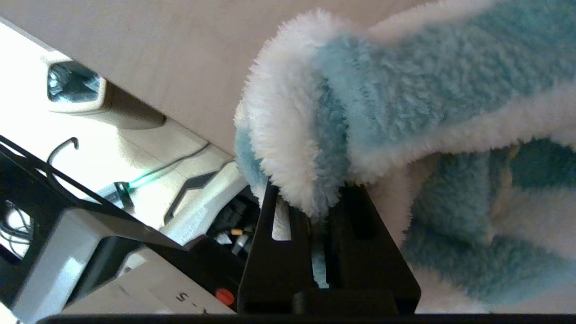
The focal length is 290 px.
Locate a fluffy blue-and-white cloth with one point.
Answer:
(382, 103)

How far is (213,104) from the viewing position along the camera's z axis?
207 millimetres

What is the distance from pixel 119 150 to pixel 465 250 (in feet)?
3.833

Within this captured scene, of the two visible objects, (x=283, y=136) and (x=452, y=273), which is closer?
(x=283, y=136)

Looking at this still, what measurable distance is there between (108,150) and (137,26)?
3.312 feet

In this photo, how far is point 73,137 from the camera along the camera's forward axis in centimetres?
105.6

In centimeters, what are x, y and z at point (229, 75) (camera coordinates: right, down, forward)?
(-4.2, -6.2, 20.5)

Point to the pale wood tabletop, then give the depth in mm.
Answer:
(158, 58), 214 mm

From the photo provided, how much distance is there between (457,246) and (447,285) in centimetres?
1.9

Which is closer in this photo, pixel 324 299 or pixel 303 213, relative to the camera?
pixel 324 299

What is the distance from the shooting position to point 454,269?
135mm

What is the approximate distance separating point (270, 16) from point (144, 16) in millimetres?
98

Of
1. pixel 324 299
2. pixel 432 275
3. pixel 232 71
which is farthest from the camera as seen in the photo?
pixel 232 71

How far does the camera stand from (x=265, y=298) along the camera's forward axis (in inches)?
2.58

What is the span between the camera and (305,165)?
9.5 cm

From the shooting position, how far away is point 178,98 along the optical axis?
21.1 centimetres

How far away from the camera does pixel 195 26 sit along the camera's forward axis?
0.690 ft

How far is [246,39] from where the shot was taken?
20.4cm

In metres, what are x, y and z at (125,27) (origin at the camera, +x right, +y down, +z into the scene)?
(-0.125, -0.104, 0.220)
